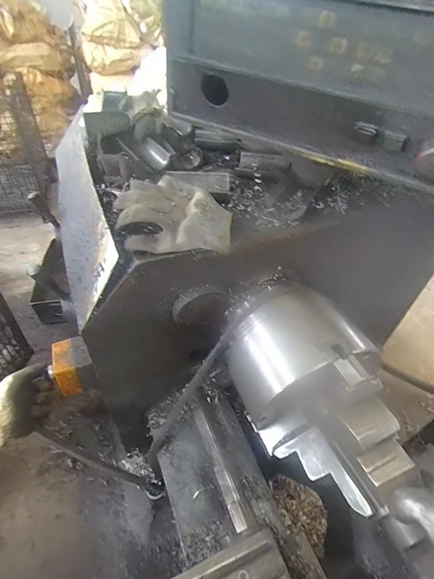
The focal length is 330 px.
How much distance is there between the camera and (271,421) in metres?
0.470

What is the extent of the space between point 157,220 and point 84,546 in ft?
4.140

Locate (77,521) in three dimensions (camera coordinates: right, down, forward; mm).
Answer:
(-494, 825, 1179)

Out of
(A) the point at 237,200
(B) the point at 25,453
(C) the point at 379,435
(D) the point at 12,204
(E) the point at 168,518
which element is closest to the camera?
(C) the point at 379,435

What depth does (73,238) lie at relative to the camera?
54.6cm

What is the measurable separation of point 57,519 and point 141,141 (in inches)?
50.81

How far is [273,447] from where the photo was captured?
1.502 feet

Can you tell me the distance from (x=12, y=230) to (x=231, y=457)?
2.130 metres

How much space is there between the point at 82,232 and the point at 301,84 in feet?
1.223

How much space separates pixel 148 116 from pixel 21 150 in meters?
2.334

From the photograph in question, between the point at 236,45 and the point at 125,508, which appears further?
the point at 125,508

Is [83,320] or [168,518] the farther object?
[168,518]

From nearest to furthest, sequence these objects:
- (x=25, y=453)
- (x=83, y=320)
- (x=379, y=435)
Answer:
(x=379, y=435) → (x=83, y=320) → (x=25, y=453)

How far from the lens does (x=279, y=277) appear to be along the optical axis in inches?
21.06

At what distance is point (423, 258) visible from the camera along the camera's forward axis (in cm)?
72.0

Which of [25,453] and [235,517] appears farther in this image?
[25,453]

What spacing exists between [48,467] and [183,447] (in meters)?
0.939

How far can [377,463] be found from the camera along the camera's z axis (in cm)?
38.3

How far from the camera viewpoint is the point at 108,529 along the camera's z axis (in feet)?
3.872

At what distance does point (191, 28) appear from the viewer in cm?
44.0

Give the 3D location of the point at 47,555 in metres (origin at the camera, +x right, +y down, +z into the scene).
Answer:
(-0.568, 0.894, 1.115)

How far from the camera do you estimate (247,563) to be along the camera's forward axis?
446mm

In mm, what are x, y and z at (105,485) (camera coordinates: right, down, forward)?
(-418, 734, 1244)
